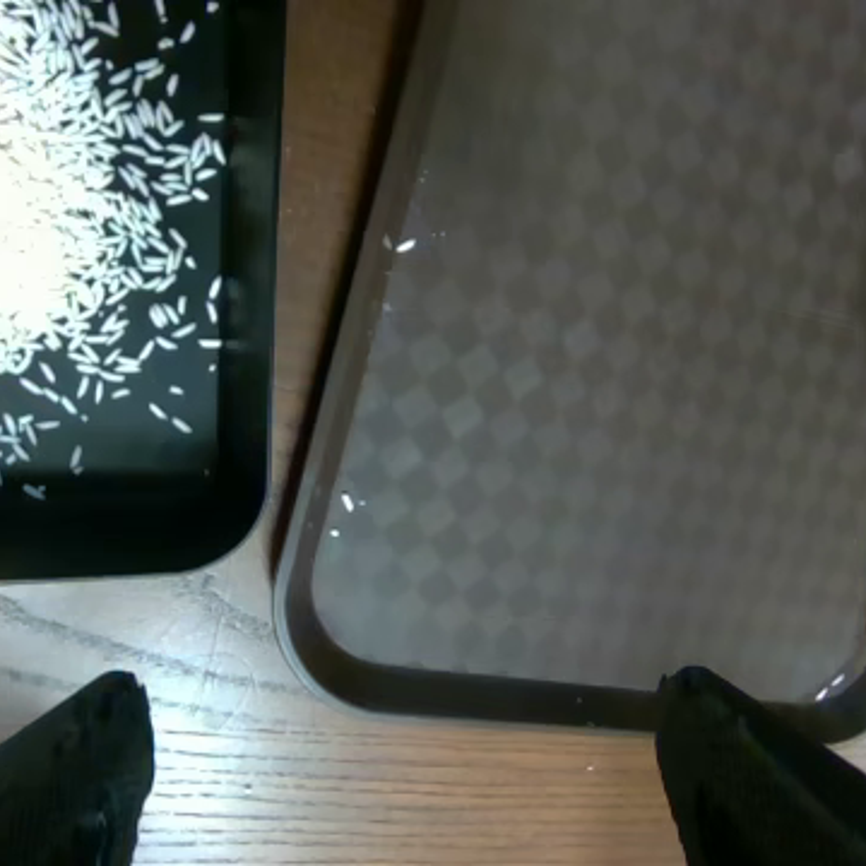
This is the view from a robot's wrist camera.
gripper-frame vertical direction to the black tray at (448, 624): down
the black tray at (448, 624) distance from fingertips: 0.19 m
